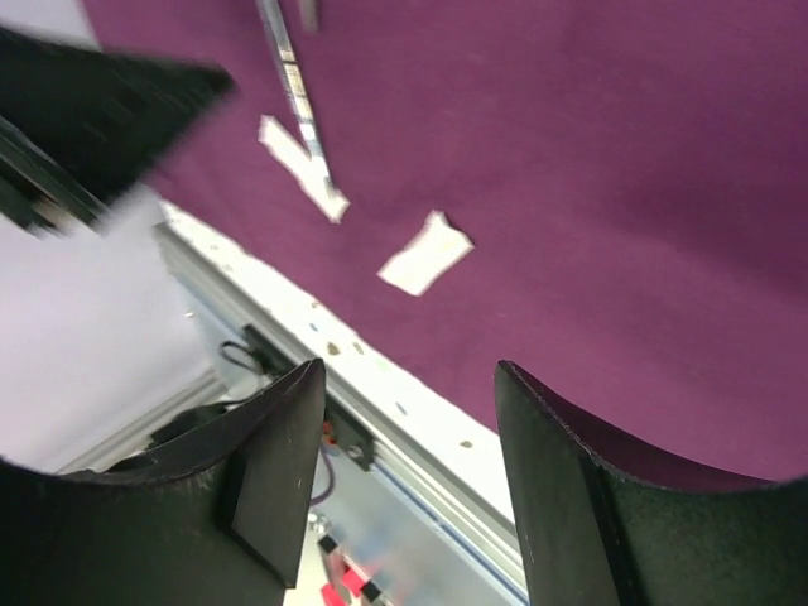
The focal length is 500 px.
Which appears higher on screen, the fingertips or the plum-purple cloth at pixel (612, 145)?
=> The plum-purple cloth at pixel (612, 145).
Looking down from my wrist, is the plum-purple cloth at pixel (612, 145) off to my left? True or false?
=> false
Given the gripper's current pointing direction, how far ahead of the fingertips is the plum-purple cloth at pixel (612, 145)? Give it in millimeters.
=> 59 mm.
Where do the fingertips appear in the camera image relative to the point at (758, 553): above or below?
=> Above.
